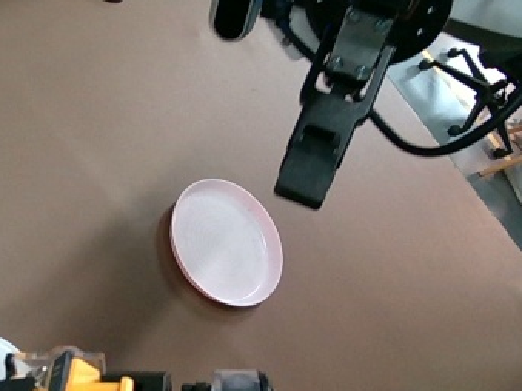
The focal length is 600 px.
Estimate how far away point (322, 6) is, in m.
0.314
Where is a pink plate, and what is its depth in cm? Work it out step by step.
Pixel: (222, 233)
Edges: (180, 197), (272, 290)
Apparent span = sqrt((272 - 180)^2 + (290 - 197)^2) = 131 px
Physical span: about 18.4 cm
Depth = focal length * physical span / apparent span = 600 * 18.4 / 131 = 84.3 cm
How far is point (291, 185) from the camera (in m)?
0.330
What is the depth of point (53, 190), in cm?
72.8
